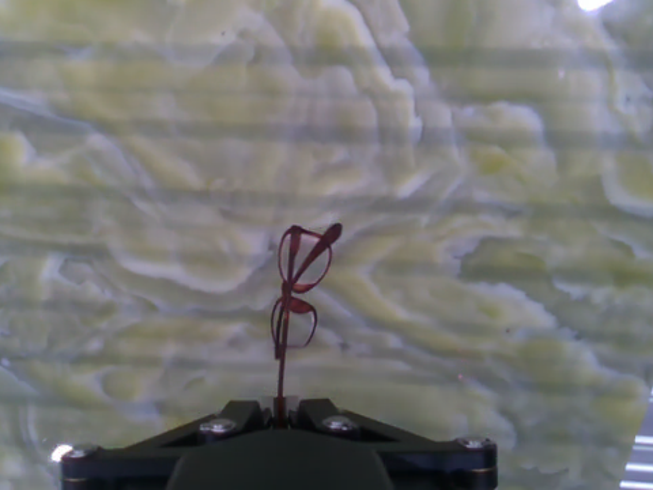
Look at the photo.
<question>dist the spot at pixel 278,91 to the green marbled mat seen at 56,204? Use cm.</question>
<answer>14.9</answer>
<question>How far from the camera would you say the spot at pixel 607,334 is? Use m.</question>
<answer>0.374</answer>
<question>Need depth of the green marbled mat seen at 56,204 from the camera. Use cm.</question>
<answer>35.3</answer>
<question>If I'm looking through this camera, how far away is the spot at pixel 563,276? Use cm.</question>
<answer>35.8</answer>
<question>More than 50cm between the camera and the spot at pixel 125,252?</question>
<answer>no</answer>
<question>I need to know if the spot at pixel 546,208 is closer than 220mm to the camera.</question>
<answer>no</answer>
